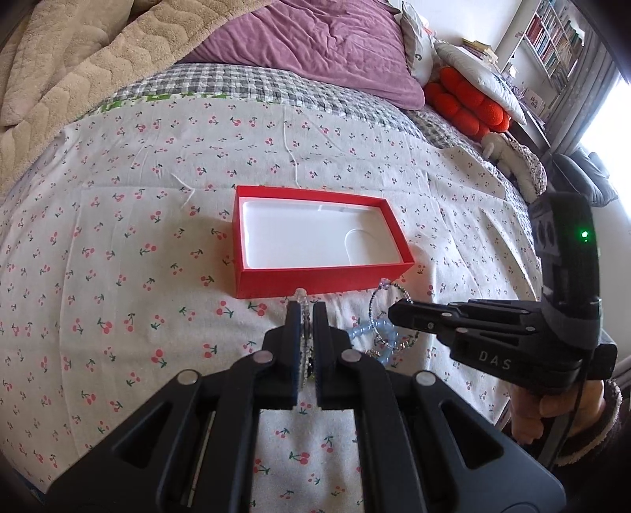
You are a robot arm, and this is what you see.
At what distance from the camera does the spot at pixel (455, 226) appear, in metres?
0.408

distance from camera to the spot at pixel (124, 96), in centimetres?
27.5

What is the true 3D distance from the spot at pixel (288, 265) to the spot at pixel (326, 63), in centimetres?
60.6

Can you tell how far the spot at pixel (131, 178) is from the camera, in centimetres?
23.1

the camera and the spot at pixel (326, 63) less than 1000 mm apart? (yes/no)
yes

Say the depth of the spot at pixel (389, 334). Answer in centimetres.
24.7

